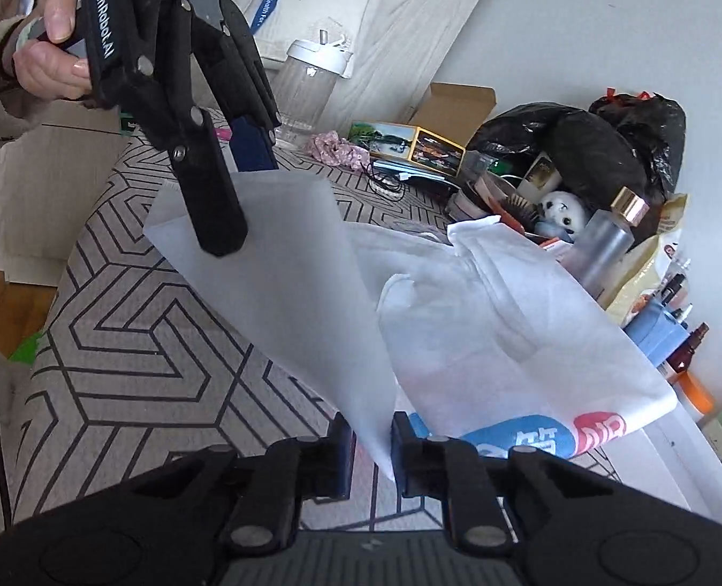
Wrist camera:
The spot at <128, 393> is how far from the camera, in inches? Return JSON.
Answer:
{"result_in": 6.1}
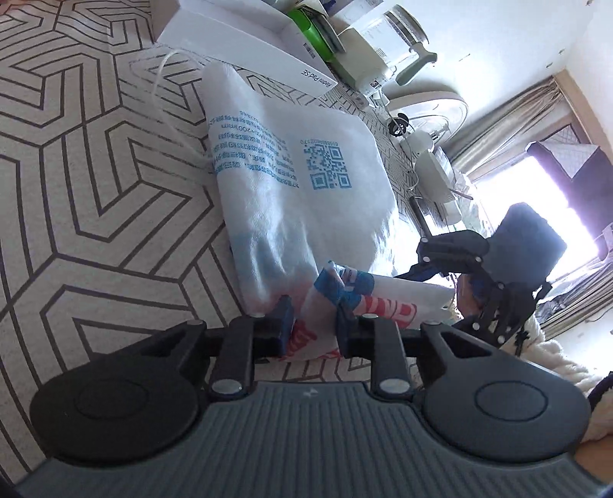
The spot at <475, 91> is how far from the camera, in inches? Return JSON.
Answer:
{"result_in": 61.2}
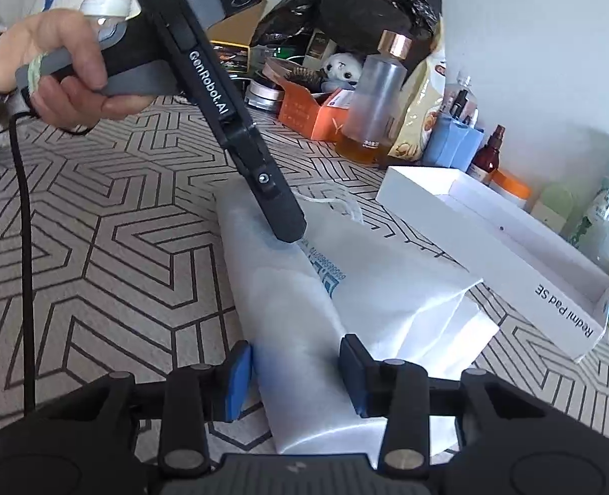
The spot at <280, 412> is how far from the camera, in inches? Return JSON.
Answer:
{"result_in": 4.7}
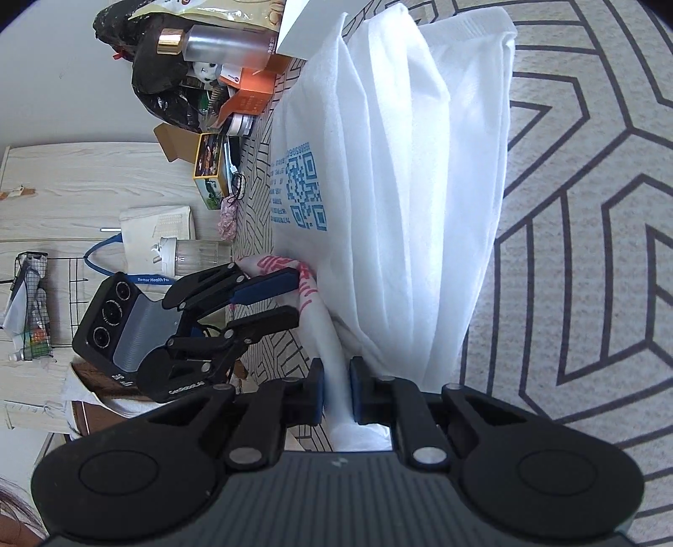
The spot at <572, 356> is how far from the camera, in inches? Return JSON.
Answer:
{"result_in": 3.0}
